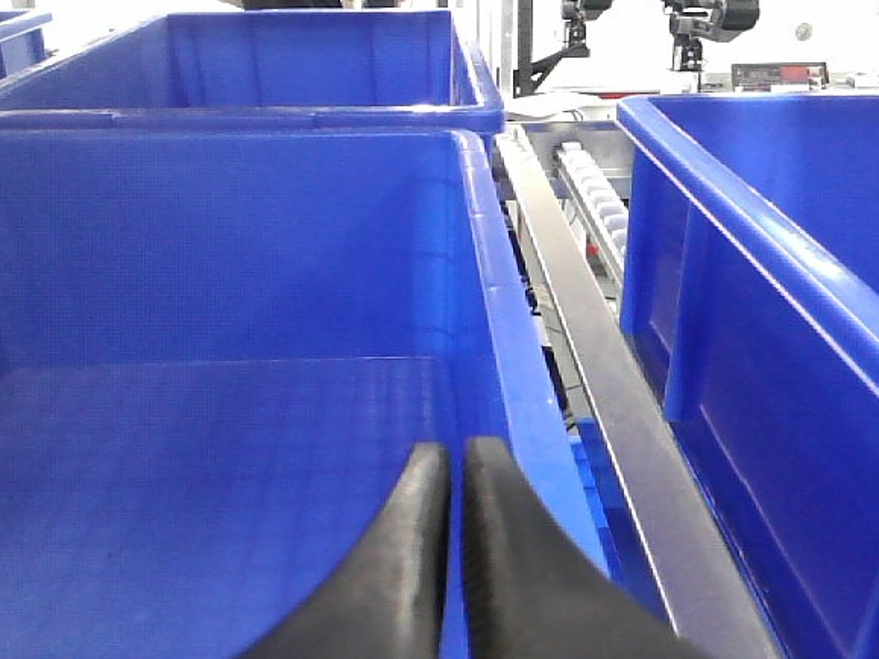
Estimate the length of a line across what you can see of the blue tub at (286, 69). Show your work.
Physical size ≈ 33.4 cm
Edges: (50, 64), (490, 74)
Size in pixels = √((490 − 50)² + (74 − 64)²) = 440 px
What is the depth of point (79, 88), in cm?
60.7
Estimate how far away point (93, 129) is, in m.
0.436
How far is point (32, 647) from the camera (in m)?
0.313
